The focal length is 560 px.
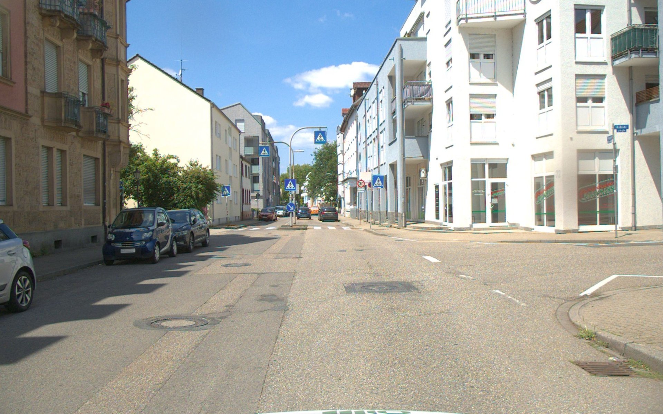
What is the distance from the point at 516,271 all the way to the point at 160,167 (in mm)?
34051

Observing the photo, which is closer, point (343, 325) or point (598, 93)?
point (343, 325)

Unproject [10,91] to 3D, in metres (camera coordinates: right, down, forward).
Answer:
(-9.33, -3.06, 15.92)

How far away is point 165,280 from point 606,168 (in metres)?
19.2

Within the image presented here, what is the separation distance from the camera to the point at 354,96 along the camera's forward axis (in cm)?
6147

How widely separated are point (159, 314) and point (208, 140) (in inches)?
1517

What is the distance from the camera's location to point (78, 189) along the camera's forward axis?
20.2 m

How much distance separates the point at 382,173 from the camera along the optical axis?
40.1 meters

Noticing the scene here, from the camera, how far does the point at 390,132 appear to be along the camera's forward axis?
121ft

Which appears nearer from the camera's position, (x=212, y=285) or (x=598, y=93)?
(x=212, y=285)

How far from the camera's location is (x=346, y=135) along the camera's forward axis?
71.5 meters

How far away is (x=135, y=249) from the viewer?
606 inches

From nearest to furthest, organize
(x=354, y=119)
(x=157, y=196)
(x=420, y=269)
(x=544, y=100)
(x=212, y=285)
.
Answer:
(x=212, y=285)
(x=420, y=269)
(x=544, y=100)
(x=157, y=196)
(x=354, y=119)

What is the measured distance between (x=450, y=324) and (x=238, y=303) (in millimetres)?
3535

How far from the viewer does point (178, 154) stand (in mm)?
45174

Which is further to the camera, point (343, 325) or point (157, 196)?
point (157, 196)

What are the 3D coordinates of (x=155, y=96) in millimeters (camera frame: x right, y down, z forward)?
(-14666, -8266, 45096)

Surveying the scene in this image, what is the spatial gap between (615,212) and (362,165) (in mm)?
30859

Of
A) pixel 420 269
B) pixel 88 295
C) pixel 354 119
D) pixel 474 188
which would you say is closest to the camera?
pixel 88 295

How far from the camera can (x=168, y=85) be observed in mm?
45130

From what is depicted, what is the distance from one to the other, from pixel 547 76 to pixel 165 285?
19.3 m

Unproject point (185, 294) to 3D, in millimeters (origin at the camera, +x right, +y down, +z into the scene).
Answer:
(-2665, 1527, 9828)

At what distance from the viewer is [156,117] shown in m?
45.1
